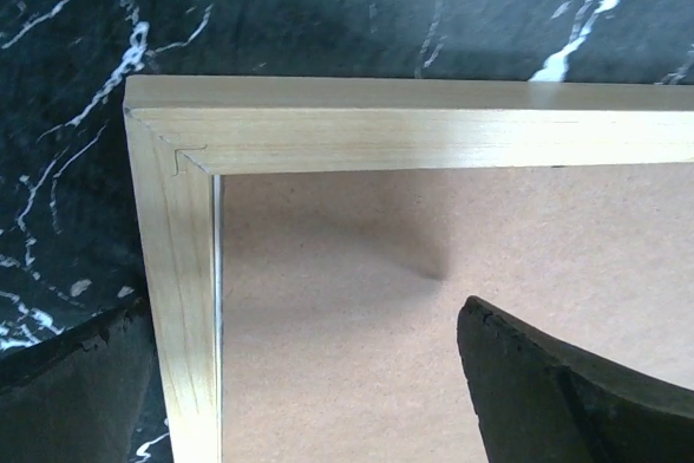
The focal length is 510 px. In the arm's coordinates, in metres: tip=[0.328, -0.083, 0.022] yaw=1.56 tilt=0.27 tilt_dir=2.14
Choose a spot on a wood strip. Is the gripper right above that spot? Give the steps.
Wood strip: at (175, 189)
Going straight down, the gripper lands at: (302, 289)
Gap right in the picture ≈ -0.030 m
Gap up in the picture ≈ 0.044 m
Picture right, in the arm's axes = (cos(yaw), sin(yaw)) = (cos(1.56), sin(1.56)) = (0.011, 1.000)
Picture up, in the arm's axes = (-sin(yaw), cos(yaw)) = (-1.000, 0.011)
Move = gap right × picture right + gap up × picture up = -0.030 × (0.011, 1.000) + 0.044 × (-1.000, 0.011) = (-0.044, -0.030) m
Goal = tip + move = (0.328, -0.083) + (-0.044, -0.030) = (0.284, -0.113) m
Length of the move = √((-0.044)² + (-0.030)²) = 0.053 m
Lined up (within 0.02 m)? 0.053 ≥ 0.02, so no
